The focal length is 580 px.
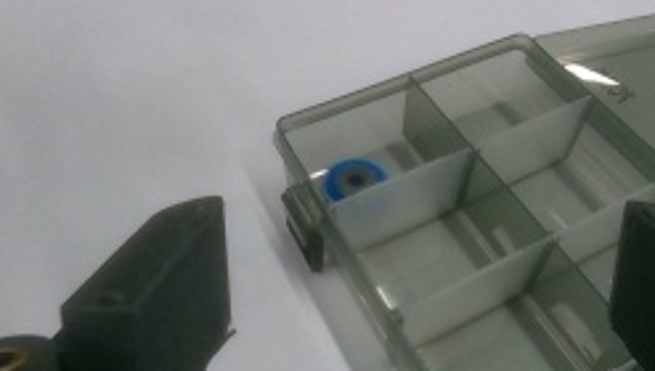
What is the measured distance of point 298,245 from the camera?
0.797ft

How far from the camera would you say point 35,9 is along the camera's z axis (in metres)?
0.355

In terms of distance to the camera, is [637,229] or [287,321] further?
[287,321]

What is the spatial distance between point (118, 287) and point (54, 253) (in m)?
0.202

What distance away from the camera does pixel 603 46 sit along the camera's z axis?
30.1cm

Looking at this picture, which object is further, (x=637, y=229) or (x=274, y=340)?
(x=274, y=340)

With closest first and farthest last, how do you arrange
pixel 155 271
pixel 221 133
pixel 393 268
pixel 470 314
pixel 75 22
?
pixel 155 271
pixel 470 314
pixel 393 268
pixel 221 133
pixel 75 22

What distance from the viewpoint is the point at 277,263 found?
243 mm

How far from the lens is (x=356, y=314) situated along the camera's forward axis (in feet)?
0.748

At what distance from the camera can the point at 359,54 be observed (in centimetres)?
32.8

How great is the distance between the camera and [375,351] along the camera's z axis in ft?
0.714

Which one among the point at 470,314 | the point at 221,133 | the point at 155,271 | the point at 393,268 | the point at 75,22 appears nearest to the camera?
the point at 155,271

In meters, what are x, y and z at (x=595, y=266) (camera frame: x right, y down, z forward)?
(0.114, 0.034, 0.236)

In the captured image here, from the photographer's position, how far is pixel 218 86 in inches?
12.34

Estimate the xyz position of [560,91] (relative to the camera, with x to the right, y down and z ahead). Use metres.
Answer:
(0.110, -0.044, 0.264)

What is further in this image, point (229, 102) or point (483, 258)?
point (229, 102)

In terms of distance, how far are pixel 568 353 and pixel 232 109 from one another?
0.196 metres

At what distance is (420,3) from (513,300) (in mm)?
206

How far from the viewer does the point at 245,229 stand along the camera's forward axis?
0.255m

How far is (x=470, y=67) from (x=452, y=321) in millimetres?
122

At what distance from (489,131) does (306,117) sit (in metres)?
0.101

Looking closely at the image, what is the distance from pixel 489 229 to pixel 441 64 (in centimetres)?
7.7

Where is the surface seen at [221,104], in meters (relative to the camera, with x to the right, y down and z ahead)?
(-0.054, -0.042, 0.304)
